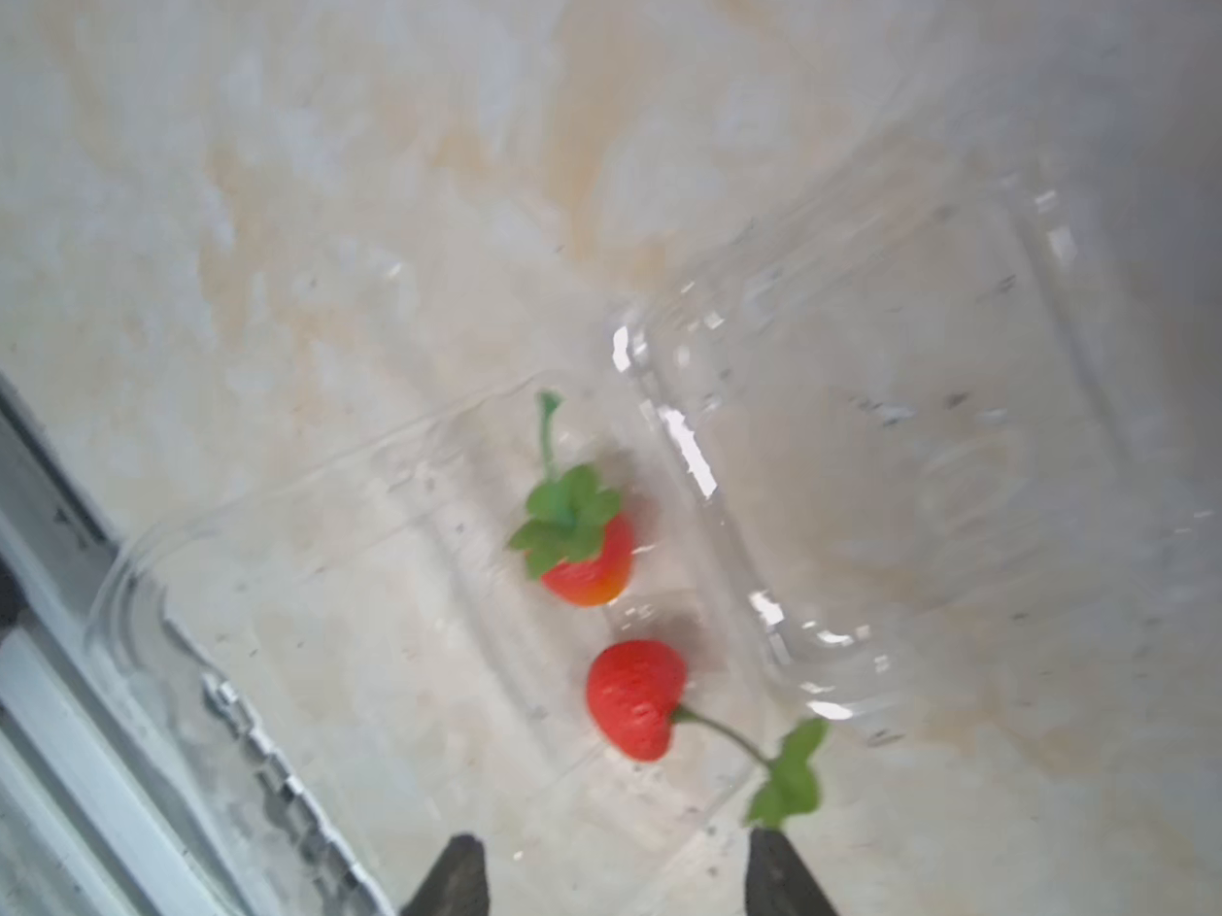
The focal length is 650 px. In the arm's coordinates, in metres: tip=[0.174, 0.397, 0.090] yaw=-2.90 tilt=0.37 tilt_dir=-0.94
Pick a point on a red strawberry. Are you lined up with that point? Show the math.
Red strawberry: at (637, 675)
Going straight down, the gripper lands at: (667, 646)
Error right in the picture: about -0.007 m
Error up in the picture: about -0.006 m
Picture right, in the arm's axes = (cos(yaw), sin(yaw)) = (cos(-2.90), sin(-2.90)) = (-0.971, -0.239)
Picture up, in the arm's axes = (-sin(yaw), cos(yaw)) = (0.239, -0.971)
Move = error right * picture right + error up * picture up = -0.007 * (-0.971, -0.239) + (-0.006) * (0.239, -0.971) = (0.005, 0.007) m
Goal = tip + move = (0.174, 0.397) + (0.005, 0.007) = (0.179, 0.404) m
Length of the move = sqrt(0.005^2 + 0.007^2) = 0.009 m
Lined up (within 0.02 m)? 0.009 < 0.02, so yes
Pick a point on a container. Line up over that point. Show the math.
Container: at (851, 441)
Going straight down, the gripper lands at: (667, 646)
Error right in the picture: about 0.043 m
Error up in the picture: about 0.047 m
Picture right, in the arm's axes = (cos(yaw), sin(yaw)) = (cos(-2.90), sin(-2.90)) = (-0.971, -0.239)
Picture up, in the arm's axes = (-sin(yaw), cos(yaw)) = (0.239, -0.971)
Move = error right * picture right + error up * picture up = 0.043 * (-0.971, -0.239) + 0.047 * (0.239, -0.971) = (-0.031, -0.056) m
Goal = tip + move = (0.174, 0.397) + (-0.031, -0.056) = (0.143, 0.341) m
Length of the move = sqrt((-0.031)^2 + (-0.056)^2) = 0.064 m
Lined up to begin with (within 0.02 m)? 0.064 >= 0.02, so no
